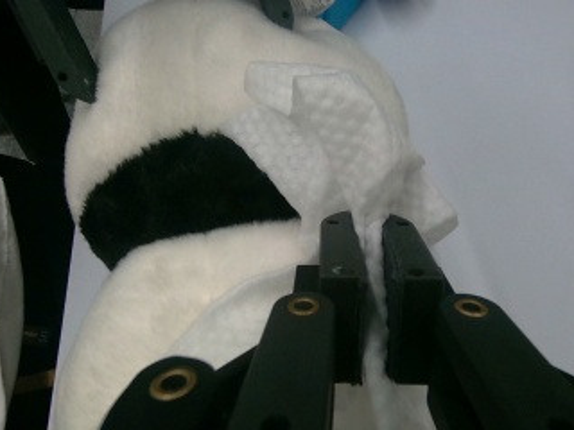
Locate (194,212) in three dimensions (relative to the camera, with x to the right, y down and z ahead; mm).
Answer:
(-30, -1, 130)

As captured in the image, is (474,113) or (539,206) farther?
(474,113)

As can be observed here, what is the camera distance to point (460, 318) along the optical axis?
63 millimetres

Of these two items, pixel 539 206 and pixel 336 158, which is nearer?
pixel 336 158

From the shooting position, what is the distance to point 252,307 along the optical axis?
0.288 feet

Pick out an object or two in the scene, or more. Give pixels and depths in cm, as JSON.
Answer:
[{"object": "wet wipe", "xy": [339, 144], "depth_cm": 9.7}]

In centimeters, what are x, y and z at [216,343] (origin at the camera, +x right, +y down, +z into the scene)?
(-1.5, 2.7, 8.4)

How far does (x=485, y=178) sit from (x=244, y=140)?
19.4cm

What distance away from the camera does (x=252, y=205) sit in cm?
10.3

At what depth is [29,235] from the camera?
0.329m

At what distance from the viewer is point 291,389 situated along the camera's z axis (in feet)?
0.166

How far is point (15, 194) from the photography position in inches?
13.25

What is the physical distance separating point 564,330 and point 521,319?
0.073ft

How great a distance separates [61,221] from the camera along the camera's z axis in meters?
0.342

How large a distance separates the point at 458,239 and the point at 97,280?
0.210 m

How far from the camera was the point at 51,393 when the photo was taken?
0.967ft

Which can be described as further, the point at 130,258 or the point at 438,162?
the point at 438,162
